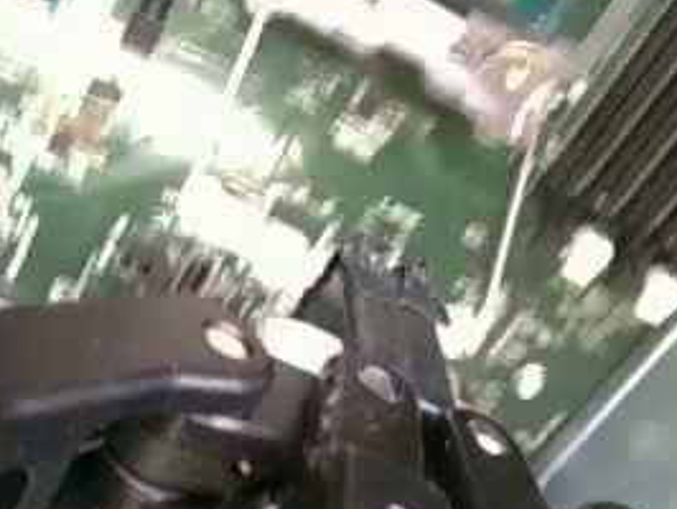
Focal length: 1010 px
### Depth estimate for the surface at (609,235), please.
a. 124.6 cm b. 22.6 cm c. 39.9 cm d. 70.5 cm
b.

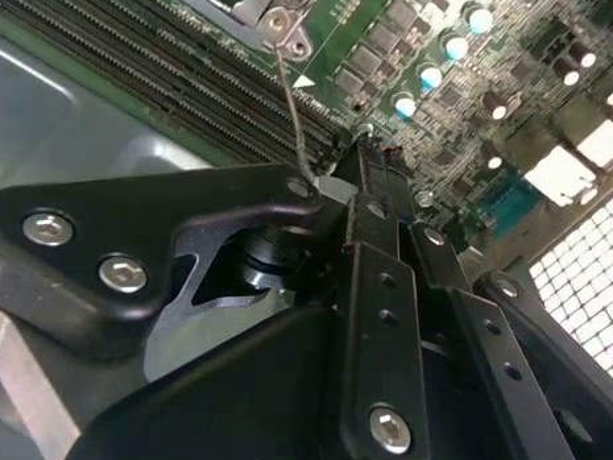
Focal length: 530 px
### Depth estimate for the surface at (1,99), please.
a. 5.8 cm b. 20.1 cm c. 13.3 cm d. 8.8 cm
b.

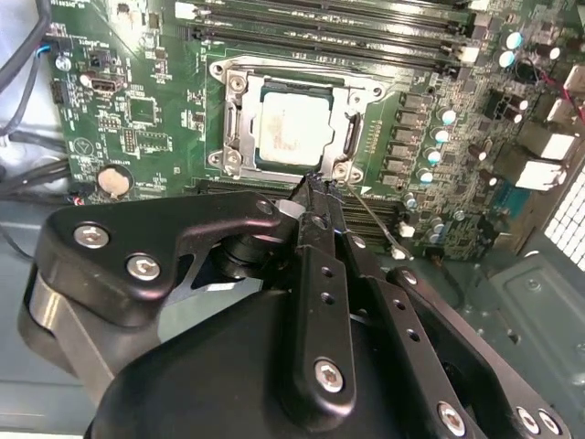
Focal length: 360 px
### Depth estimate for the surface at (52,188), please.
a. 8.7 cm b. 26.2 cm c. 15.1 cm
b.

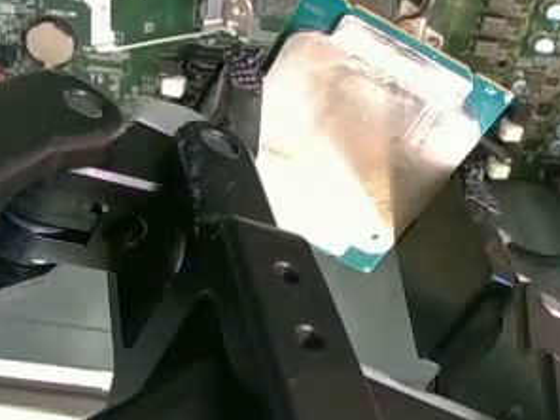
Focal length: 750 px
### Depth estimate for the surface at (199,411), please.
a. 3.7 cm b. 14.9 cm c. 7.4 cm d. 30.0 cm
c.

